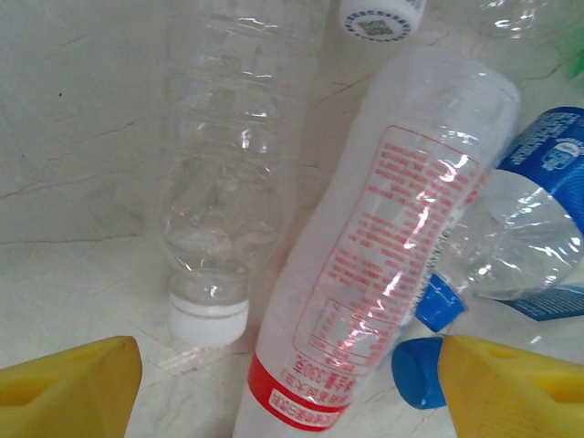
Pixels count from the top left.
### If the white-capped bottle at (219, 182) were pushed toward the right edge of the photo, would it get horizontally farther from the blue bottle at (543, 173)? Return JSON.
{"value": "no"}

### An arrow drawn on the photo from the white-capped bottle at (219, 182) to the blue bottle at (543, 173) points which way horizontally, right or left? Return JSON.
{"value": "right"}

